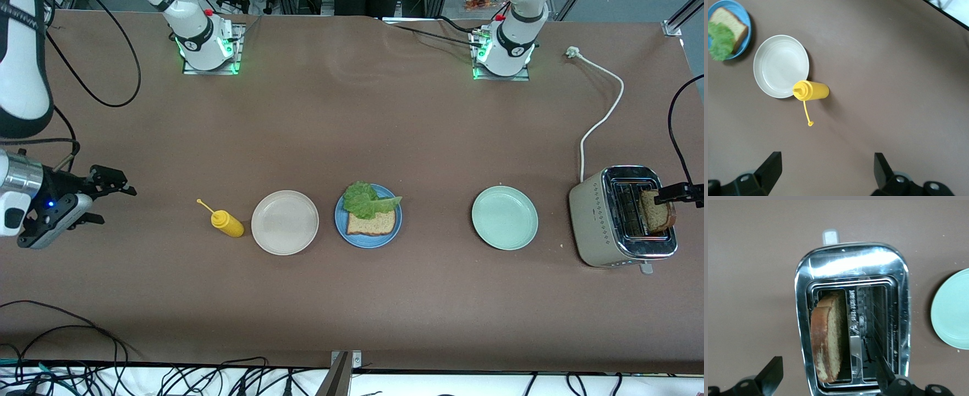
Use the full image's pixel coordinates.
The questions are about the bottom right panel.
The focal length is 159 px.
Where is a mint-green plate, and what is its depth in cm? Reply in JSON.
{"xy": [952, 310], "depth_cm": 38.1}
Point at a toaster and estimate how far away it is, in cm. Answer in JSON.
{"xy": [851, 265], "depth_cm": 19.3}
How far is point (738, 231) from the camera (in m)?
0.366
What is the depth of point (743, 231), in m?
0.366
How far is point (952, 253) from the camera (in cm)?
36.4
